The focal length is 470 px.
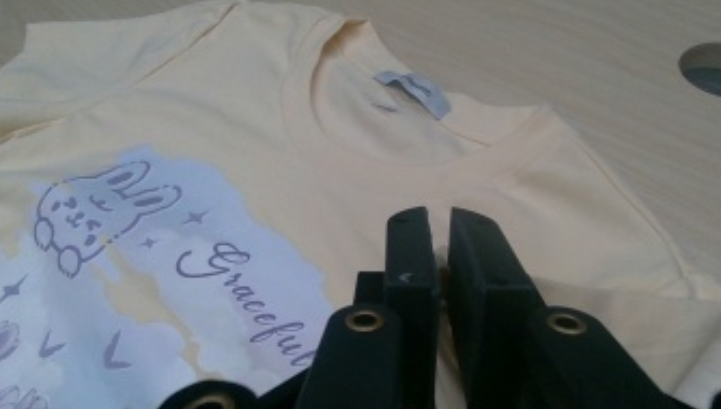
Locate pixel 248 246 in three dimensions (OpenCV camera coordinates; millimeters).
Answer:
(-54, 20, 231)

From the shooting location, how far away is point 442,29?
315 mm

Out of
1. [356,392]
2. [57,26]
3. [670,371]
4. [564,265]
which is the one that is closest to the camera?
[356,392]

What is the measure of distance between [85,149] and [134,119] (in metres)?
0.034

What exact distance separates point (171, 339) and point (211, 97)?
0.165m

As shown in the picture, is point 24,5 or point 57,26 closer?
point 57,26

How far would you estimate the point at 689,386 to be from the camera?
0.162 m

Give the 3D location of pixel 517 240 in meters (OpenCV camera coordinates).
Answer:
(0.071, 0.016, 0.207)

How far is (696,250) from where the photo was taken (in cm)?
19.2

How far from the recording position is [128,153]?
0.936 feet

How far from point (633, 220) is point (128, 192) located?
0.837 feet

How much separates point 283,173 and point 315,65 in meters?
0.086

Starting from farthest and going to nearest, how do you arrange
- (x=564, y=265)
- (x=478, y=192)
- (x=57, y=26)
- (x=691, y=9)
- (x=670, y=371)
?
(x=57, y=26) > (x=691, y=9) > (x=478, y=192) > (x=564, y=265) > (x=670, y=371)

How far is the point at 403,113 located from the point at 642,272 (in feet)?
0.469

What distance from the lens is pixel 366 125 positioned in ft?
0.861

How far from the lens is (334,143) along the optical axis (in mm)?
262

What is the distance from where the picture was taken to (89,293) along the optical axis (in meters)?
0.219

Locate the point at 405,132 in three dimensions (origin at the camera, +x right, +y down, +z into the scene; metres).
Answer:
(0.025, -0.039, 0.253)

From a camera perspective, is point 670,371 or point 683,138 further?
point 683,138

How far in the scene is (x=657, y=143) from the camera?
22.9 cm

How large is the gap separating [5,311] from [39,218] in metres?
0.048

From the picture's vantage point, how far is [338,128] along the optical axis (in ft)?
0.879

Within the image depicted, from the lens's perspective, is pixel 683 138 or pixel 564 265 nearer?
pixel 564 265
